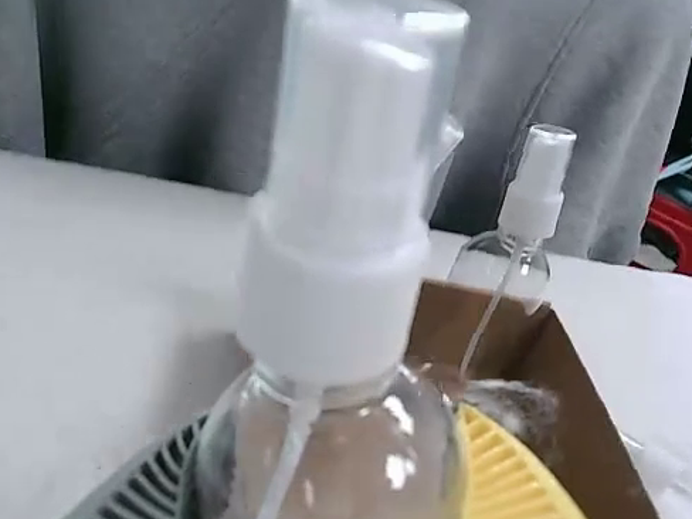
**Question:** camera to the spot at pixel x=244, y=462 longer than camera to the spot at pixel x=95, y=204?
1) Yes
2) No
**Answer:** 2)

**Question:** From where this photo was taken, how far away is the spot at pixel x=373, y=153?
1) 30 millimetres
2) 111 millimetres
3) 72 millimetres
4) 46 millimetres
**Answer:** 3)

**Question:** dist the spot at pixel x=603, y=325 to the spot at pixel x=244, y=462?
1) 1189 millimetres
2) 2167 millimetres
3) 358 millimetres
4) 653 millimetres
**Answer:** 3)

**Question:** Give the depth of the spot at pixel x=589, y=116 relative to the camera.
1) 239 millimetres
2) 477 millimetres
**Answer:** 2)

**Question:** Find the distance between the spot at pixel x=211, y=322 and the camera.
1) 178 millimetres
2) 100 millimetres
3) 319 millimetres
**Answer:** 3)

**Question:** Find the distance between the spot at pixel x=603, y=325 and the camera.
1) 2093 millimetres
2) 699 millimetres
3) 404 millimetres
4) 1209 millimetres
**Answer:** 3)

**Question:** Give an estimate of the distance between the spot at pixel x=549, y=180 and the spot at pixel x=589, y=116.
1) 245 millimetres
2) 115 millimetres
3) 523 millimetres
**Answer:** 1)

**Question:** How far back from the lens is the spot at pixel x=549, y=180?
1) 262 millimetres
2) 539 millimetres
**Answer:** 1)

